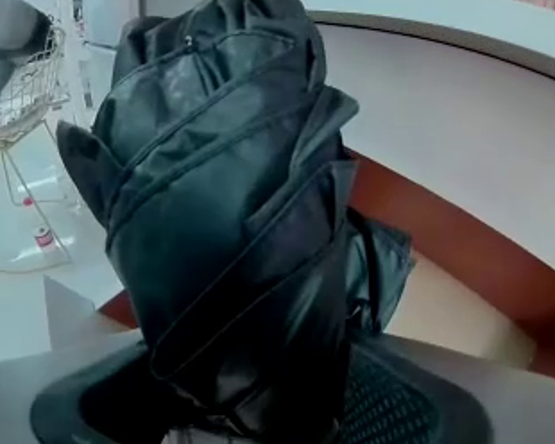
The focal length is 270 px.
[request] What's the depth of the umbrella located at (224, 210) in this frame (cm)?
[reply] 8.0 cm
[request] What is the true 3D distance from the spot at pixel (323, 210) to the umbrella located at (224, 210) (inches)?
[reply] 1.3 in
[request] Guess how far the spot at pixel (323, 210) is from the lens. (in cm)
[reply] 8.9 cm
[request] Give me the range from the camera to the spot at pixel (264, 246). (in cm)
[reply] 8.1 cm
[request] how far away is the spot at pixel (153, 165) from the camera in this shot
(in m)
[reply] 0.077 m
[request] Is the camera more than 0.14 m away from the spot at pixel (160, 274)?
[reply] no
